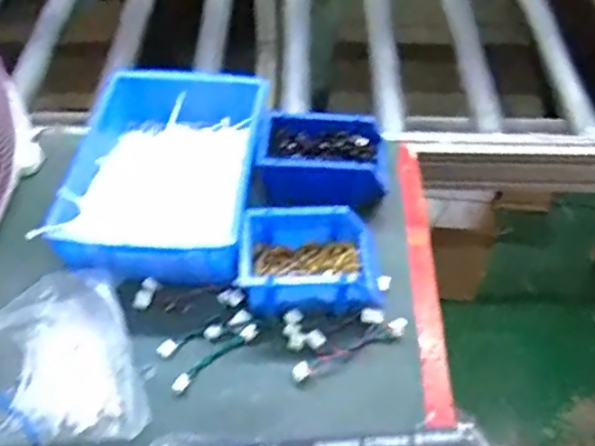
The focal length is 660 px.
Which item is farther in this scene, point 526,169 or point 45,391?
point 526,169

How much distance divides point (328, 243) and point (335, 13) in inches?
58.96

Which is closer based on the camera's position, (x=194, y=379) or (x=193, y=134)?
(x=194, y=379)

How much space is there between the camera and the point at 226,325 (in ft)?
2.325

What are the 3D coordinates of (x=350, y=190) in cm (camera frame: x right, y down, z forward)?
(6.4, -3.9, 79.3)

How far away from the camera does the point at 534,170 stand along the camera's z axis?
97.9 centimetres

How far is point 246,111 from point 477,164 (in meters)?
0.339

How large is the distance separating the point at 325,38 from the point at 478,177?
1.293m

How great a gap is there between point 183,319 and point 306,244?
161mm

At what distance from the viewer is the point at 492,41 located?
2045 mm

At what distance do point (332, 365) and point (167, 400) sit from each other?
0.559 ft

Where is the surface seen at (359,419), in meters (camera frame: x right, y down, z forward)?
(0.063, 0.198, 0.668)

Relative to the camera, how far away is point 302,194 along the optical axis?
0.810m

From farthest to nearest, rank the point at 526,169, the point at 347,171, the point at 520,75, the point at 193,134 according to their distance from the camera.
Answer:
the point at 520,75
the point at 526,169
the point at 193,134
the point at 347,171

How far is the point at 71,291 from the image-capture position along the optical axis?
0.682m

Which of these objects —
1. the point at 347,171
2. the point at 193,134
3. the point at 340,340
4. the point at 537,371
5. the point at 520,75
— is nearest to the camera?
the point at 340,340

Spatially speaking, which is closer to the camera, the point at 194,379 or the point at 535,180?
the point at 194,379

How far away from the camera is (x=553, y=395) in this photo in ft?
4.959

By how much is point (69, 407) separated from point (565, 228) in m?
1.356

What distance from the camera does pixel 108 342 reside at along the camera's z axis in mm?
676

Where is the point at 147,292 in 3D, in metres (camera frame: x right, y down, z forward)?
(-0.165, 0.076, 0.731)

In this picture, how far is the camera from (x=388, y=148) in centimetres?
84.9

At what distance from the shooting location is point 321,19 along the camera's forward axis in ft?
6.981
